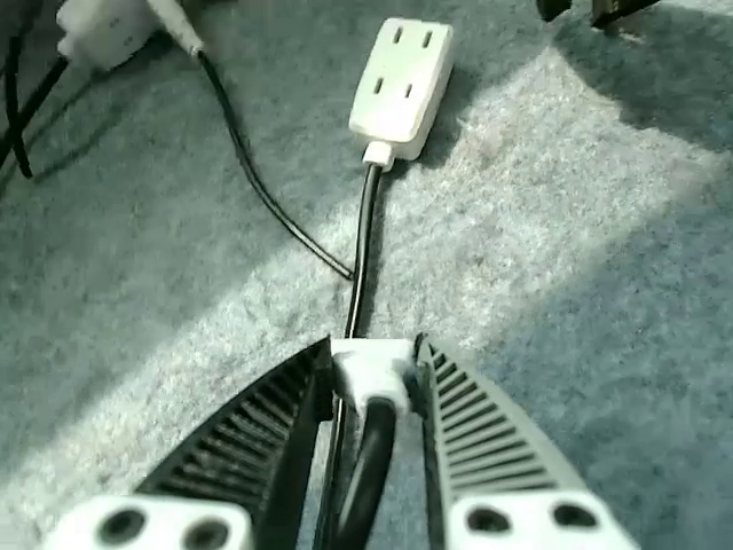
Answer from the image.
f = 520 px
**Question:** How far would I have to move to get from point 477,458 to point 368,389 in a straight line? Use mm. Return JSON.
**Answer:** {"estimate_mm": 36}

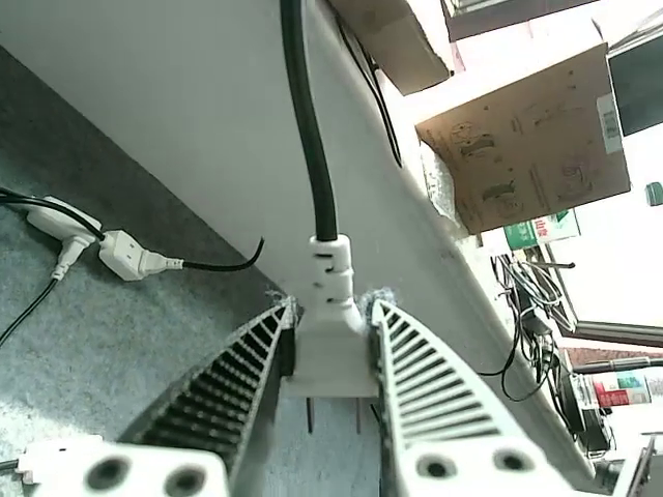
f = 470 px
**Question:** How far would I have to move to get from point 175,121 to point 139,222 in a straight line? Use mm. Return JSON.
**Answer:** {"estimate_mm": 109}

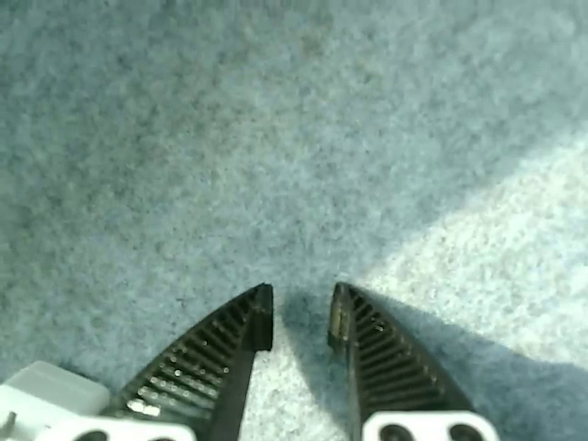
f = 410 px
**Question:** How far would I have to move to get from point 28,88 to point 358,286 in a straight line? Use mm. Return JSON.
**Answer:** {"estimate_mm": 132}

